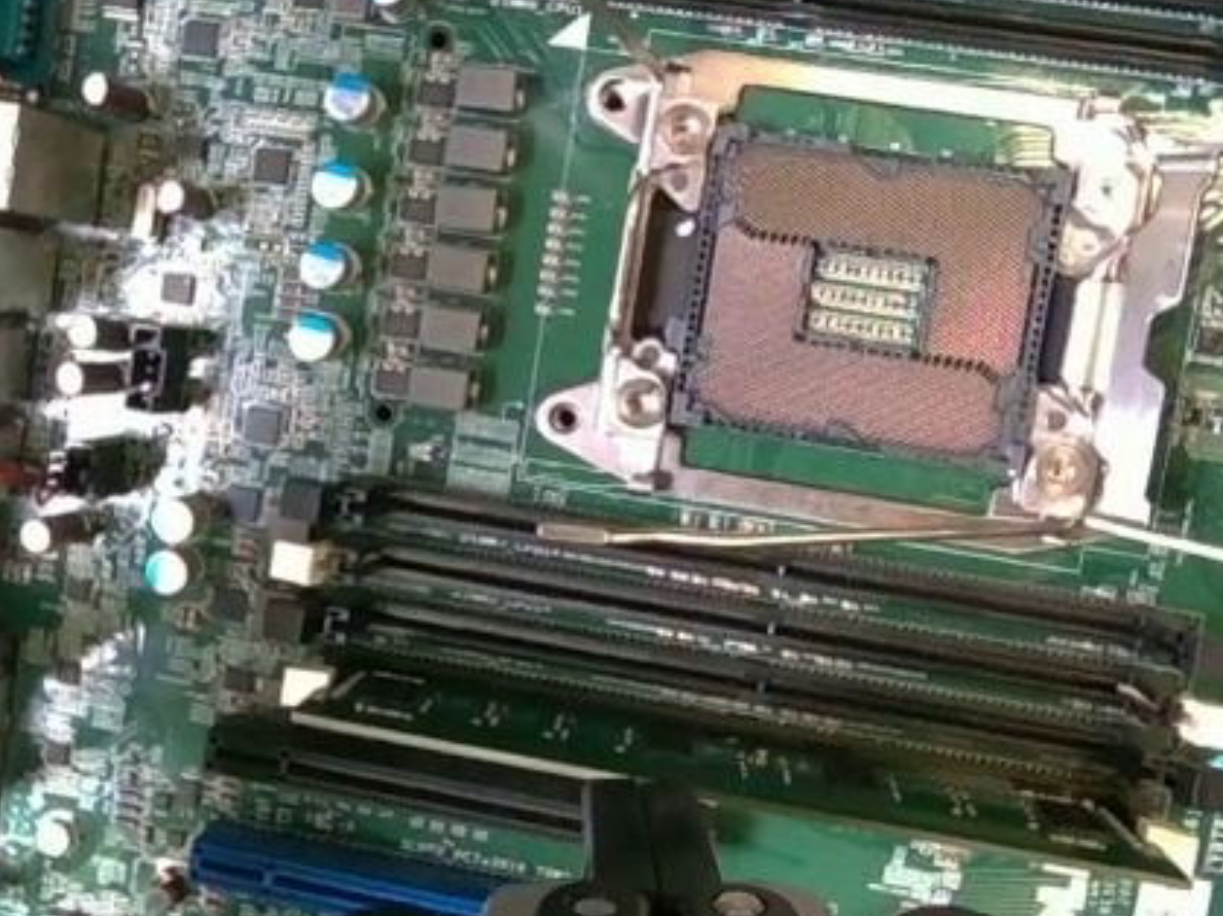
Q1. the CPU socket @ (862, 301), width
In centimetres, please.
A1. Approximately 6 centimetres.

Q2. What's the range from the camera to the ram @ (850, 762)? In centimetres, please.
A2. It's roughly 19 centimetres from the lens.

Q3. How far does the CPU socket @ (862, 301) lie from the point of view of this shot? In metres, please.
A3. Around 0.19 metres.

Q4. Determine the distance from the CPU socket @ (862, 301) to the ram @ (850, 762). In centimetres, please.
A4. Around 8 centimetres, point to point.

